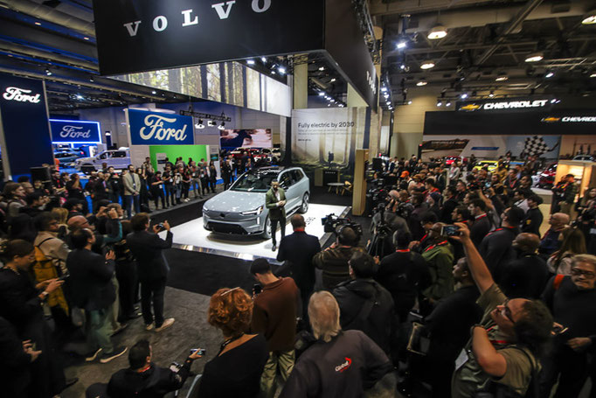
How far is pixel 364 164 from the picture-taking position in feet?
29.2

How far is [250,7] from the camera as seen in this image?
204 cm

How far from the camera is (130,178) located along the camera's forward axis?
26.1 ft

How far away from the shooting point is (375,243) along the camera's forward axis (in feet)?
12.2

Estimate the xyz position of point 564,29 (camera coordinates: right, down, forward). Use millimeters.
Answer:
(9206, -5846, 9328)

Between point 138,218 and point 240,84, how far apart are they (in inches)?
243

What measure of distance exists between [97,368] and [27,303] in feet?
4.02

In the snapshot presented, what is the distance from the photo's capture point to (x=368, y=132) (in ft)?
40.7

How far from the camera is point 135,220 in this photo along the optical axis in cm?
303

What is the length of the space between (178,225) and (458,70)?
13604mm

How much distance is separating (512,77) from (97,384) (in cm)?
2064

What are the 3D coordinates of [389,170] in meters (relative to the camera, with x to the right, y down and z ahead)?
(4.74, -1.50, 14.03)

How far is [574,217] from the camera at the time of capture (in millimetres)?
7305

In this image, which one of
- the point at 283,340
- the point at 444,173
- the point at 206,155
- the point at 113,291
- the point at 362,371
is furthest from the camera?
the point at 206,155

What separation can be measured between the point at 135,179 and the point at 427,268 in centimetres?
828

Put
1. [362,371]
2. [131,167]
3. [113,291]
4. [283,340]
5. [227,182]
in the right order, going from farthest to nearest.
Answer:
1. [227,182]
2. [131,167]
3. [113,291]
4. [283,340]
5. [362,371]

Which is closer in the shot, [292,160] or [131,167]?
[131,167]

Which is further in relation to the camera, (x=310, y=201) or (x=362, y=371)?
(x=310, y=201)

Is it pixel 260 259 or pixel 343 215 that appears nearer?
pixel 260 259

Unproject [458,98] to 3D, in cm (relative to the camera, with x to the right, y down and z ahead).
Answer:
(1154, -723, 1947)

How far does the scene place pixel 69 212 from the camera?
4574 mm

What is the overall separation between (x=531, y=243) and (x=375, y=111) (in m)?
5.70

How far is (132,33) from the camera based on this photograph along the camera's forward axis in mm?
2424
